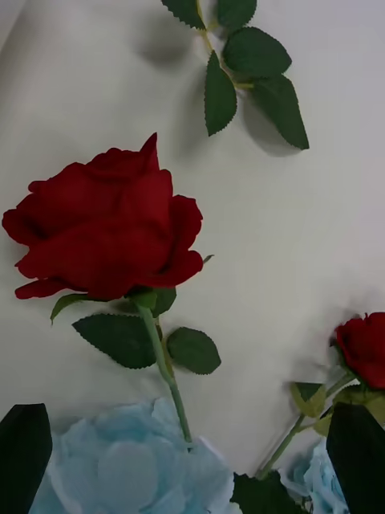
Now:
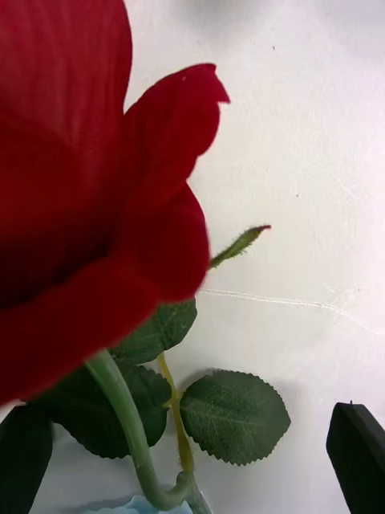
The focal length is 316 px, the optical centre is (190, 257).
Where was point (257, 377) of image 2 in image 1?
[204, 332]
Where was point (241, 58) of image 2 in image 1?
[199, 176]
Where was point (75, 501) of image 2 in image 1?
[107, 402]
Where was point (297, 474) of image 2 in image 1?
[225, 395]
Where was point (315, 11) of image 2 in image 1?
[232, 156]
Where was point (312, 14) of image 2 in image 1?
[230, 157]
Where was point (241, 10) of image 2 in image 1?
[200, 156]
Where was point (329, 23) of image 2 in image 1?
[238, 160]
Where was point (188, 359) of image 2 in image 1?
[169, 321]
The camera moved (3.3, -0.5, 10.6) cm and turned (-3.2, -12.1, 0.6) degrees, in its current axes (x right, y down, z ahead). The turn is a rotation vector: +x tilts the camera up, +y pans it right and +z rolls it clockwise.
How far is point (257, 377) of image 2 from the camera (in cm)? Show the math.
Same point in image 1: (204, 332)
Lens distortion: small
Corrected for the turn = (204, 332) rotated by (3.2, 12.1, -0.6) degrees = (273, 315)
Shift in y = 315 - 377 = -62 px
Pixels from centre = 315 - 257 = 58 px
Depth = (focal length * move down - pixels from centre * move ahead) / shift = (316 * (-0.5) - 58 * 10.6) / (-62) = (-158 - 614.8) / (-62) = -772.8 / (-62) = 12.5 cm
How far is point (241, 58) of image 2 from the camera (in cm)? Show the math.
Same point in image 1: (199, 176)
Lens distortion: small
Corrected for the turn = (199, 176) rotated by (3.2, 12.1, -0.6) degrees = (267, 154)
Shift in y = 154 - 58 = 96 px
Pixels from centre = 154 - 257 = -103 px
Depth = (focal length * move down - pixels from centre * move ahead) / shift = (316 * (-0.5) - (-103) * 10.6) / 96 = (-158 - (-1091.8)) / 96 = 933.8 / 96 = 9.7 cm
